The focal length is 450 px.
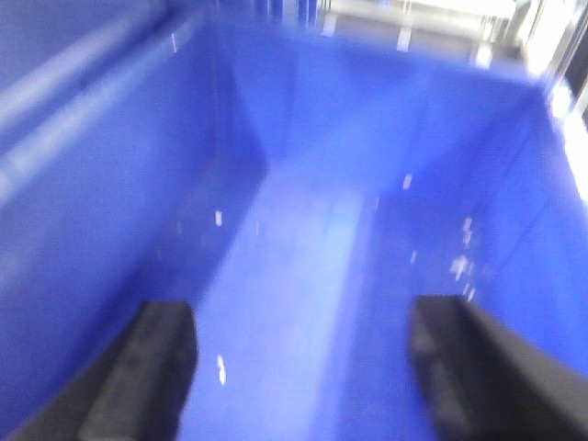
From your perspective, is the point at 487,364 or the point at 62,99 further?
the point at 62,99

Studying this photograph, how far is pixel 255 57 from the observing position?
46.2 cm

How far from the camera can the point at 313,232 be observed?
0.470 m

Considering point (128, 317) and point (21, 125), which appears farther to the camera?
point (128, 317)

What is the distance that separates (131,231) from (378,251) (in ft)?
0.770

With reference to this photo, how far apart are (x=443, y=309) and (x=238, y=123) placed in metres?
0.435

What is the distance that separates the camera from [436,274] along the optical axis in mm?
446

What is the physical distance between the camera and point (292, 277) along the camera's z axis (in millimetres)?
427

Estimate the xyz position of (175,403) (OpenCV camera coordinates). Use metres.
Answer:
(-0.025, 0.041, 0.095)

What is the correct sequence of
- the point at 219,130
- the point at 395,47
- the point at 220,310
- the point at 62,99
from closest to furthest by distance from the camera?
the point at 62,99 < the point at 220,310 < the point at 395,47 < the point at 219,130

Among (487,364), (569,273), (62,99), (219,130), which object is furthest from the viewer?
(219,130)

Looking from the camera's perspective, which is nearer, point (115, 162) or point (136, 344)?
point (136, 344)

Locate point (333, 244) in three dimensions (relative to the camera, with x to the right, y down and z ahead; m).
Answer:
(0.039, 0.041, 0.461)

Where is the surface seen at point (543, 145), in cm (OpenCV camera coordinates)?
(20.0, -4.7, 37.1)

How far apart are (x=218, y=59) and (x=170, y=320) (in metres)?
0.409

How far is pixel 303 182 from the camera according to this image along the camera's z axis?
52.5 centimetres

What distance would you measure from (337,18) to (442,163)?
509 mm

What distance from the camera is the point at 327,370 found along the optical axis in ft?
1.198

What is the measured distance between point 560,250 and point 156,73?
32.4cm

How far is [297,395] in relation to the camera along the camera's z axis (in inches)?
13.73

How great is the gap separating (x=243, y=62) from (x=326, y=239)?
0.200 meters

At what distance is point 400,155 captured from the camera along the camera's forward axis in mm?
490

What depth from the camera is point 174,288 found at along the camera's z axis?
406 mm
